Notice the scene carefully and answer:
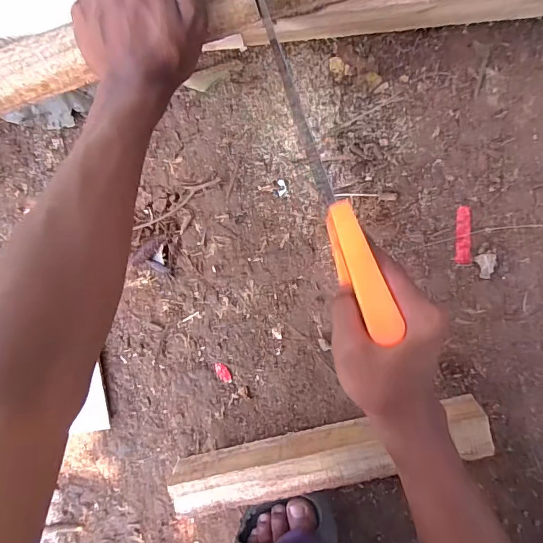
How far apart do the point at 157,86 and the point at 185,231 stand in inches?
6.45

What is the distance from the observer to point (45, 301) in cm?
24.1

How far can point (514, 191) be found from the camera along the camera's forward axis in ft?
1.394

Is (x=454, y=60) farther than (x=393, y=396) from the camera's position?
Yes

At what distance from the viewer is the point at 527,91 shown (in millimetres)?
411

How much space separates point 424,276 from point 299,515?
0.945 ft

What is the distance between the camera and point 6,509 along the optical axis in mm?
183

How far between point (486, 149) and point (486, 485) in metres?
0.351

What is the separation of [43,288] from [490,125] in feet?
1.376

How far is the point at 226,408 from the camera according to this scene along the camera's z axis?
477 millimetres

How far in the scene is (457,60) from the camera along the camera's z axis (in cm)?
41.3

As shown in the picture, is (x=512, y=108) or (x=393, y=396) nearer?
(x=393, y=396)

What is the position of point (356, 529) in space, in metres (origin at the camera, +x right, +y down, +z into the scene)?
(0.096, 0.292, 0.476)

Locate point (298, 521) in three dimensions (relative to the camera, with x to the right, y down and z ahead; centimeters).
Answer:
(2.9, 26.9, 45.3)

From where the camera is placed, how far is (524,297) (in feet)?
1.407

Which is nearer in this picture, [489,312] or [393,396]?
[393,396]

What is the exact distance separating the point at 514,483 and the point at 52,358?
0.467 m

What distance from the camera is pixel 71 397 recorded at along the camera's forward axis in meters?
0.251

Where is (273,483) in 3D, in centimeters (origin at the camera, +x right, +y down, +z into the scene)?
(0.3, 22.2, 44.1)

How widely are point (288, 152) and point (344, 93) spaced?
0.082 metres

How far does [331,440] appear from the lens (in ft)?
1.422

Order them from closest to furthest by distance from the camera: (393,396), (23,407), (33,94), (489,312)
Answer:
1. (23,407)
2. (393,396)
3. (33,94)
4. (489,312)

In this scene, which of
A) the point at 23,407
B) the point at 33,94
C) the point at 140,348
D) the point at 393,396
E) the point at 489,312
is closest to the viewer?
the point at 23,407
